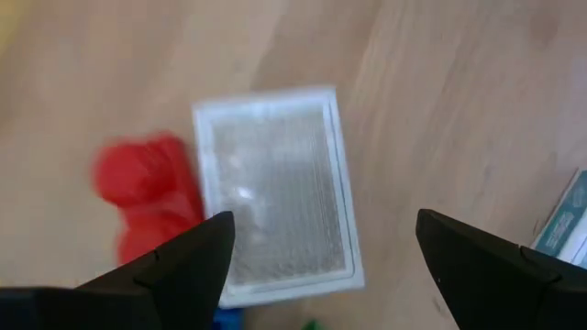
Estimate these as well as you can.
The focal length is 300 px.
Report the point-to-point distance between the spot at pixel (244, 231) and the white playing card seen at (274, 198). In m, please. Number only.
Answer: 0.02
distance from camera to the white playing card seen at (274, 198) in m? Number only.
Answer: 0.12
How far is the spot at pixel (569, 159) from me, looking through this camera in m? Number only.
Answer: 0.14
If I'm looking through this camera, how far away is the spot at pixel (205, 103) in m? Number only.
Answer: 0.13
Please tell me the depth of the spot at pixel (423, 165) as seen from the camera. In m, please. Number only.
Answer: 0.13
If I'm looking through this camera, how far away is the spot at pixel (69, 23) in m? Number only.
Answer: 0.13
